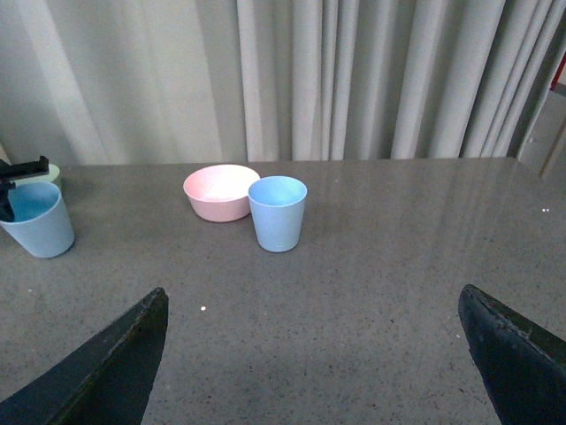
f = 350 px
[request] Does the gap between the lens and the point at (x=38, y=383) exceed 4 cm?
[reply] Yes
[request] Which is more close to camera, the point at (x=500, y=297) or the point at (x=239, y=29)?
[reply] Checking the point at (x=500, y=297) against the point at (x=239, y=29), the one with less depth is the point at (x=500, y=297).
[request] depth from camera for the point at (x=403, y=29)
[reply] The picture puts the point at (x=403, y=29) at a depth of 61.0 cm.
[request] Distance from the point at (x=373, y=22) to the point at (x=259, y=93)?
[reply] As the crow flies, the point at (x=259, y=93) to the point at (x=373, y=22) is 22.6 cm.
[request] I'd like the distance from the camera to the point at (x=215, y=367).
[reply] The point at (x=215, y=367) appears at a camera distance of 33.8 cm.
